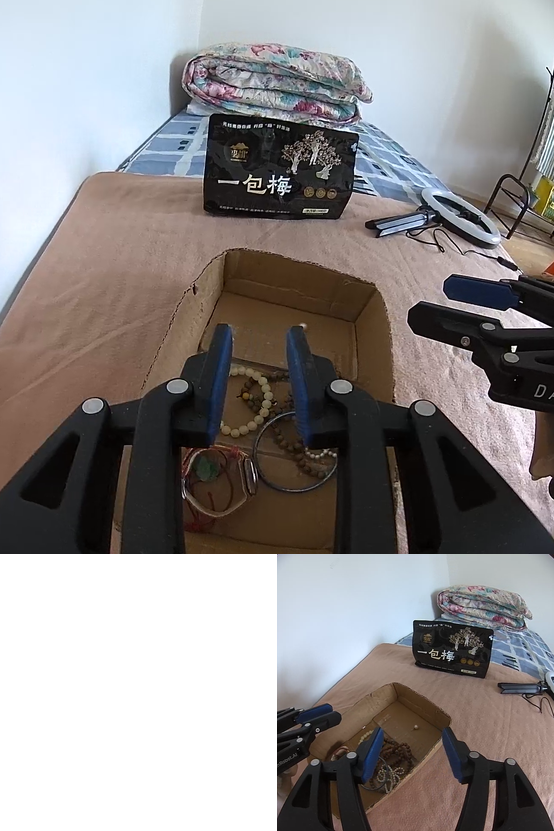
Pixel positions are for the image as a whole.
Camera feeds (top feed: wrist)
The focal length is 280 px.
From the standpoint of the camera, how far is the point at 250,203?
0.40 m

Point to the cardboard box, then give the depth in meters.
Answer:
(374, 321), 0.257 meters

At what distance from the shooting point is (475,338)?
0.10 meters

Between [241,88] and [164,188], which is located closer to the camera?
[164,188]

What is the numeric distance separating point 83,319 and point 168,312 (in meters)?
0.10

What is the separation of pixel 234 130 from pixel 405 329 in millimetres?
340

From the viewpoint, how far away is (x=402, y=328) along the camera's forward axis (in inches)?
12.36

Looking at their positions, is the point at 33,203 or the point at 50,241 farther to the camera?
the point at 50,241

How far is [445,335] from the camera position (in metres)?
0.12

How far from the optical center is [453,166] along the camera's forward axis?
160.6 cm

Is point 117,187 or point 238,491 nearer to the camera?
point 238,491

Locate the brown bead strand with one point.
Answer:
(283, 443)

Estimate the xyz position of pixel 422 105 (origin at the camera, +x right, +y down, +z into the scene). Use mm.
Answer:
(921, -1027, 1308)

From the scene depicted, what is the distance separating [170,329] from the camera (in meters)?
0.19

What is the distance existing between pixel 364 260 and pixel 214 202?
23.6 centimetres

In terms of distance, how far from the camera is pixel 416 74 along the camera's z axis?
1164mm

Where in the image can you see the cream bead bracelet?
(267,396)

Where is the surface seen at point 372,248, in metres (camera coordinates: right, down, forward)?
(0.150, -0.043, 0.424)

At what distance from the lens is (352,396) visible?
7.4 cm

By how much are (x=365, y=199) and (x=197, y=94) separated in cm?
73.2
